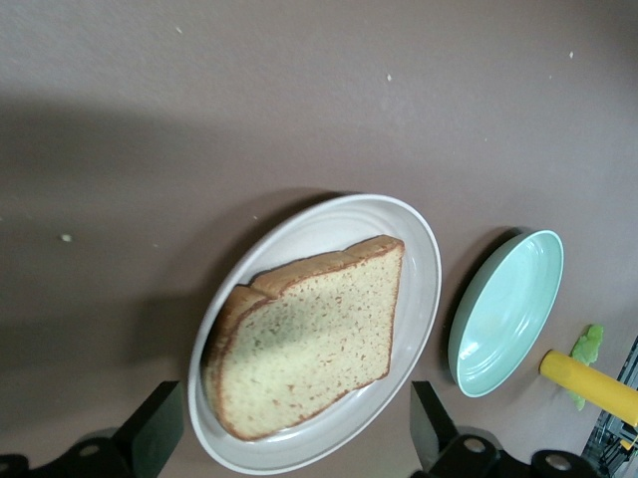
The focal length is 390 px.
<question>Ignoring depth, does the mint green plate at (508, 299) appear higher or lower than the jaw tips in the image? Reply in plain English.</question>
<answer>The mint green plate at (508, 299) is higher in the image.</answer>
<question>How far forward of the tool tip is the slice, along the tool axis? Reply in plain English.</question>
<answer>Along where the gripper points, the separation between its tips and the slice is 2.6 inches.</answer>
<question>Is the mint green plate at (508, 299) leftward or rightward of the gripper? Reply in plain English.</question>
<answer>Relative to the gripper, the mint green plate is on the right.</answer>
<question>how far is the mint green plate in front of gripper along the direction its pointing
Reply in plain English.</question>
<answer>The axial distance from the jaws to the mint green plate is 10.9 inches.</answer>
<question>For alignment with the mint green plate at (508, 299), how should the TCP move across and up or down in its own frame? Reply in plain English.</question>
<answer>Aligning the claw with the mint green plate at (508, 299) in the end effector's frame takes 8.9 inches right and 1.1 inches down.</answer>
